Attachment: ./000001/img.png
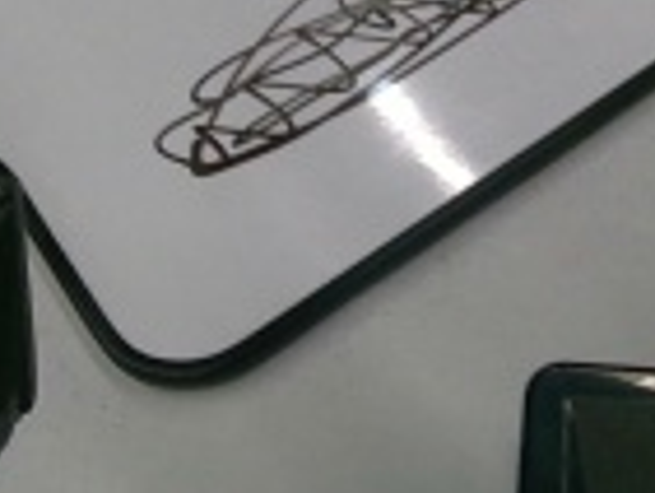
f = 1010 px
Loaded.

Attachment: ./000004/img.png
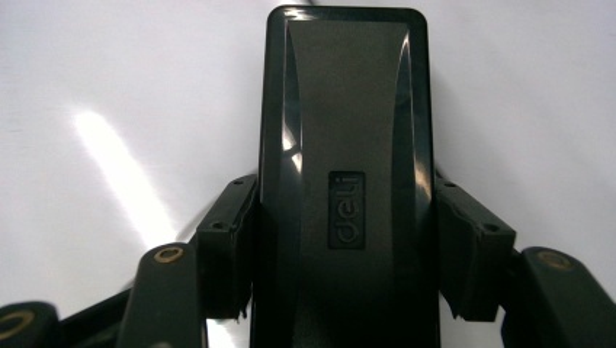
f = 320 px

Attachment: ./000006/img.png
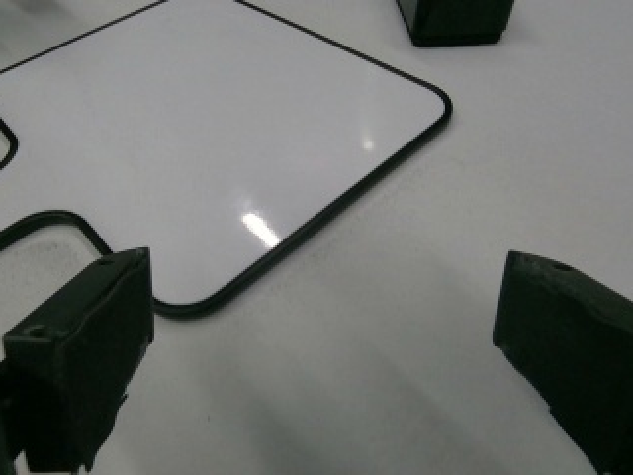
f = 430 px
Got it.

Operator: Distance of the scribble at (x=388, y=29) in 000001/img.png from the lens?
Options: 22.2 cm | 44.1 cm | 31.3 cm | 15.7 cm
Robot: 22.2 cm
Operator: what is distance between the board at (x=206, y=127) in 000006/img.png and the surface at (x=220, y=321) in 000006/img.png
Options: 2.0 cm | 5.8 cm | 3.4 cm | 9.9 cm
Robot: 9.9 cm
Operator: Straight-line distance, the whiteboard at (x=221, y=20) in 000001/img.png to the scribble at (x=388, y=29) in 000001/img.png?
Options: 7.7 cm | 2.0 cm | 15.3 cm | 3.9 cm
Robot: 3.9 cm
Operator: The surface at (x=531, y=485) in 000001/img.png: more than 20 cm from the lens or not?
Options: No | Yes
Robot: No
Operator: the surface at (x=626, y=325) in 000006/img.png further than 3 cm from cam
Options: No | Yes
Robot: Yes
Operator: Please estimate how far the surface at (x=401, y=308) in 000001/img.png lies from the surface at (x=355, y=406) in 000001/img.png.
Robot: 2.0 cm
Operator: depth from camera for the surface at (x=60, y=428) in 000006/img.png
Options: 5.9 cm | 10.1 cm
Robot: 5.9 cm
